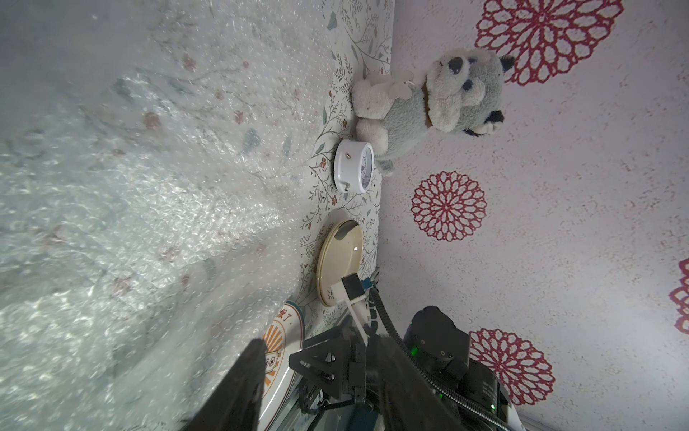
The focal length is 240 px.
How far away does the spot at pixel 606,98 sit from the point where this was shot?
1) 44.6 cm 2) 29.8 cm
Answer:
1
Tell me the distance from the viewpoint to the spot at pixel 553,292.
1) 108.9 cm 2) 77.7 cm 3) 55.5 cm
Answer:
3
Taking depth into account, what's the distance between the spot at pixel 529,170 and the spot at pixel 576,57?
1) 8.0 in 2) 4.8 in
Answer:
1
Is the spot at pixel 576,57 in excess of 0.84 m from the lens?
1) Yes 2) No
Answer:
2
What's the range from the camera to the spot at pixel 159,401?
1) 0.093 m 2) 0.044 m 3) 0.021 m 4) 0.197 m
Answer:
4
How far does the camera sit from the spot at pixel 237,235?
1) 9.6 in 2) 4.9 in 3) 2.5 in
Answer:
1
